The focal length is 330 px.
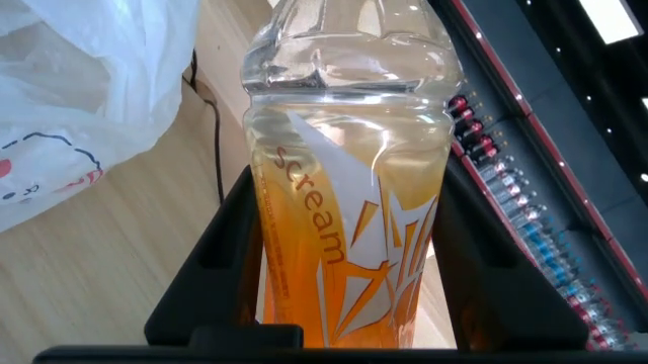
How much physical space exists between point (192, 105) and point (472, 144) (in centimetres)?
164.9

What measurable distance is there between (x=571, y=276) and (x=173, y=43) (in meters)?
2.150

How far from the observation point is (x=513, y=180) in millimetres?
1717

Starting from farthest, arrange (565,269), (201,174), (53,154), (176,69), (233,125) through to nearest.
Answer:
(565,269) → (233,125) → (201,174) → (176,69) → (53,154)

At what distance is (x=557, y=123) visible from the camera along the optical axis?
1.767m

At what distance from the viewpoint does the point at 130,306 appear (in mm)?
188

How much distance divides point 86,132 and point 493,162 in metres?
1.866

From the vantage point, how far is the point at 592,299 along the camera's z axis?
1.726m

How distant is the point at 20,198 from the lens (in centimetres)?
14.9

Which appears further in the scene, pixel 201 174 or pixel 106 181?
pixel 201 174

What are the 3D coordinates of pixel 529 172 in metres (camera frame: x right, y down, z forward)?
(1.171, -0.055, 1.871)

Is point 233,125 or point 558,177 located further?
point 558,177

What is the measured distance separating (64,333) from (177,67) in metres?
0.157

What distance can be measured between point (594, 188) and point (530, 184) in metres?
0.306

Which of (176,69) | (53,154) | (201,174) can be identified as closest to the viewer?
(53,154)

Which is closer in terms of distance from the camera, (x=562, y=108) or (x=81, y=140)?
(x=81, y=140)

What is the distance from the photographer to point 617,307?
6.332 ft

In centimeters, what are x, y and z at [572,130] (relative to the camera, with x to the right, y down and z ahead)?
(134.2, -27.6, 176.6)

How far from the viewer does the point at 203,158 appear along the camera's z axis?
0.351 metres

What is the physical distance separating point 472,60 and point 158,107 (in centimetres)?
194.8

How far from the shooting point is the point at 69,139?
156 mm

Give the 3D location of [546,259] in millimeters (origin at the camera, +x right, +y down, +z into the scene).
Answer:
(1178, 410, 1736)

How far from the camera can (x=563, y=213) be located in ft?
6.156
